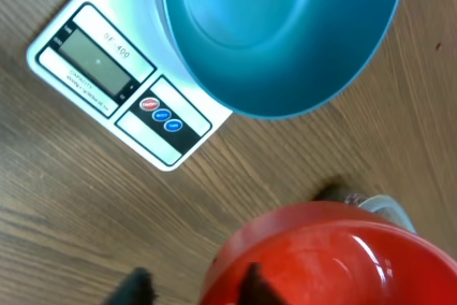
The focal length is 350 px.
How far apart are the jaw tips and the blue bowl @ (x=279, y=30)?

0.237 m

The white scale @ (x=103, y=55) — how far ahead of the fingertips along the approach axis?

0.188 m

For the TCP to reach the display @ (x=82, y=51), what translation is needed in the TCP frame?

0.083 m left, 0.036 m up, 0.182 m forward

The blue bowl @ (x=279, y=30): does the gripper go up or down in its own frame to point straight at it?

up

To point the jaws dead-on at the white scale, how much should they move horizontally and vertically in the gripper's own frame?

0.070 m left, 0.032 m up

